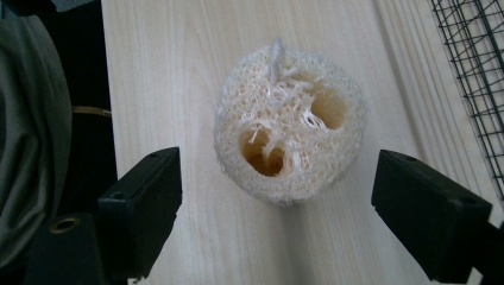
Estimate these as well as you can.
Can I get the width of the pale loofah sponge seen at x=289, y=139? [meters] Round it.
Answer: 0.06
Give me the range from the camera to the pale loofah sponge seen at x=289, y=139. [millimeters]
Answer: 98
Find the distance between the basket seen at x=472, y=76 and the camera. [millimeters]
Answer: 172
